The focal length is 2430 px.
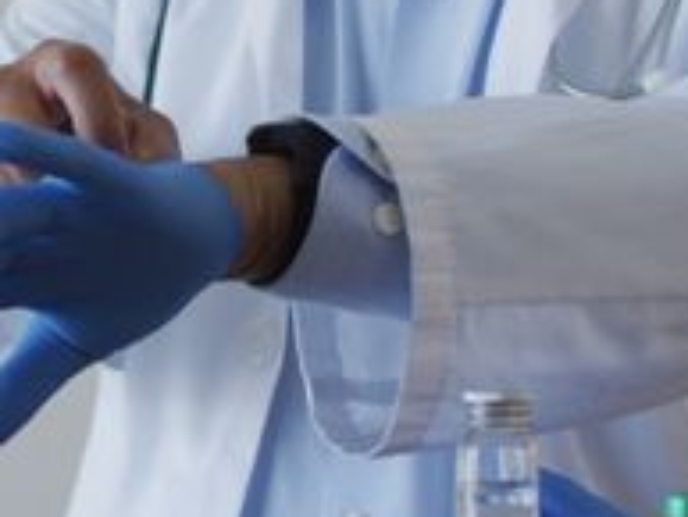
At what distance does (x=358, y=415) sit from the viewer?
1.08 metres

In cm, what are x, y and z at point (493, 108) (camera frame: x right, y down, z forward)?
(7, -7, 108)

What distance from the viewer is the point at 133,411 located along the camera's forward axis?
52.3 inches

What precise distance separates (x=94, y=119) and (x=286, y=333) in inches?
8.1

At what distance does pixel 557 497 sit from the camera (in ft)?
3.13

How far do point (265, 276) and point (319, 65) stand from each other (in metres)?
0.38

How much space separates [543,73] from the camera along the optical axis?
130 centimetres

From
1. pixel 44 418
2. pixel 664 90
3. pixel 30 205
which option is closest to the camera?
pixel 30 205

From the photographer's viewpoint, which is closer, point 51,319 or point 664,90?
point 51,319

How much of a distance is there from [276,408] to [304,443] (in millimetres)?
25

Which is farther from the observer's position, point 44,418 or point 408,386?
point 44,418

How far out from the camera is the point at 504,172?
104 cm

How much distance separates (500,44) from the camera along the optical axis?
1328 millimetres

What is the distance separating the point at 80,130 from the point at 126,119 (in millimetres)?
30

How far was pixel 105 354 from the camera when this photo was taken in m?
1.02

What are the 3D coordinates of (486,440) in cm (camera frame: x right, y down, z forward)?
(5, 7, 89)

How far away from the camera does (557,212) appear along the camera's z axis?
1058 millimetres

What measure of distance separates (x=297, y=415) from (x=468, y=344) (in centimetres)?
26

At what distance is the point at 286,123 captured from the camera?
3.45 feet

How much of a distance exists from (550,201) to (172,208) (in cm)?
19

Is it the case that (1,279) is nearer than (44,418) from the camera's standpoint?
Yes

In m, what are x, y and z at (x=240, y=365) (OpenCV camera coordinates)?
(-0.05, 0.06, 1.28)

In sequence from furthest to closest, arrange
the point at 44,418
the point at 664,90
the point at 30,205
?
the point at 44,418
the point at 664,90
the point at 30,205
